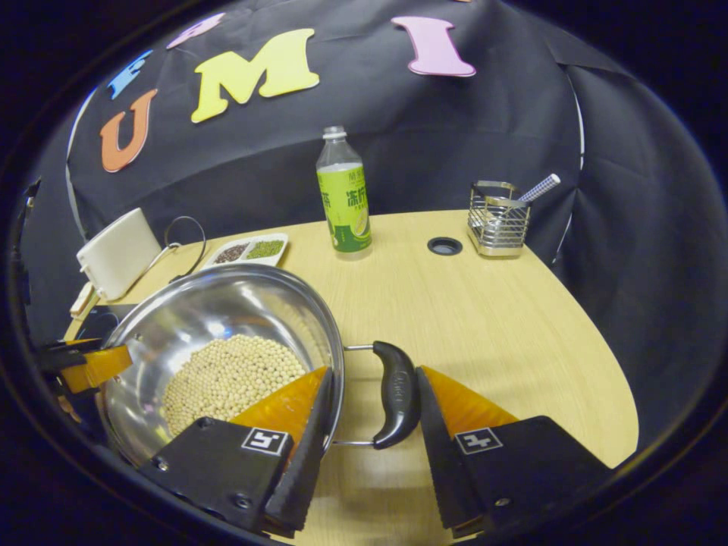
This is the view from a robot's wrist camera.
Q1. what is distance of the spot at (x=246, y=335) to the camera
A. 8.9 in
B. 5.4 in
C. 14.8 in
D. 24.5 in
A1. A. 8.9 in

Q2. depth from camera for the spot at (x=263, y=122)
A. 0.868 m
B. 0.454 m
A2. B. 0.454 m

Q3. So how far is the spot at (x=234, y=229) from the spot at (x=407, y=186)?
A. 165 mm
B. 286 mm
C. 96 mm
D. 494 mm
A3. D. 494 mm

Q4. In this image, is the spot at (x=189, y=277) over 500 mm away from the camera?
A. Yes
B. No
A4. B. No

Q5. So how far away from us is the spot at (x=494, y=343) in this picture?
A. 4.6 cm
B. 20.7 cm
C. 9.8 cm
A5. B. 20.7 cm

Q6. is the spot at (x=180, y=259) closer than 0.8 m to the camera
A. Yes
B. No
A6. A. Yes

